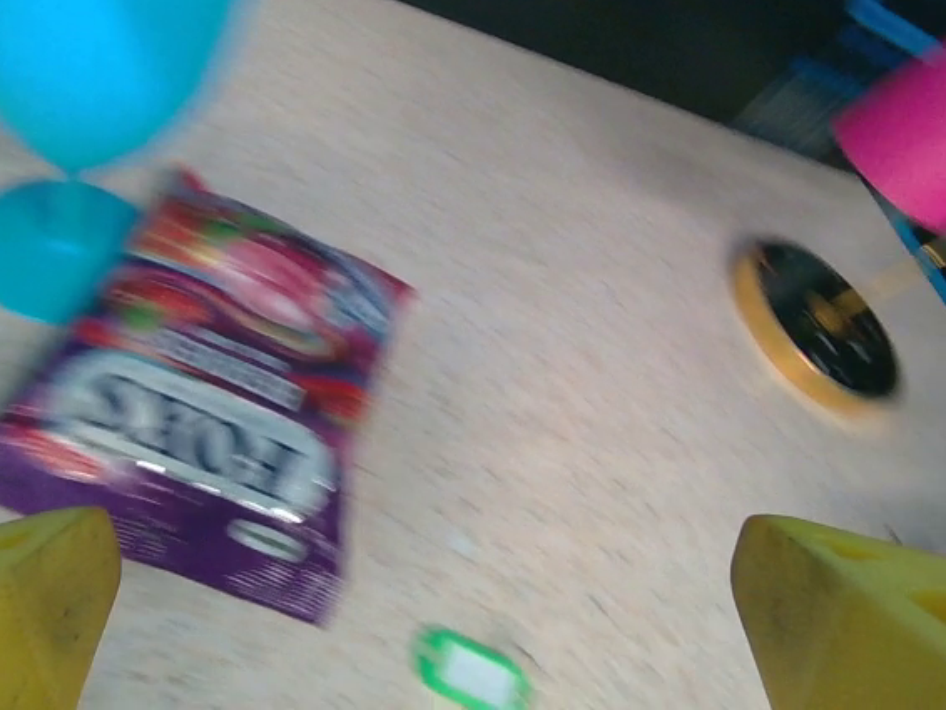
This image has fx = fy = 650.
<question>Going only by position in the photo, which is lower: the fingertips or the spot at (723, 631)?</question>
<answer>the spot at (723, 631)</answer>
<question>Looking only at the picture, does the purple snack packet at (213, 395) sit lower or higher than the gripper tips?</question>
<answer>higher</answer>
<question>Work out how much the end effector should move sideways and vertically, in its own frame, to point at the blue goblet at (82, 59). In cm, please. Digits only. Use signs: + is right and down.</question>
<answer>-8.4, -5.5</answer>
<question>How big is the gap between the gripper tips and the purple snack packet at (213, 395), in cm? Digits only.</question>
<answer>16.2</answer>
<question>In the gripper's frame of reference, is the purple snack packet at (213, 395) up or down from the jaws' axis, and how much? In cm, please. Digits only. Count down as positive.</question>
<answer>6.3</answer>
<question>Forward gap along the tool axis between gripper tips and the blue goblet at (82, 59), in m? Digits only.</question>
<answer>0.100</answer>
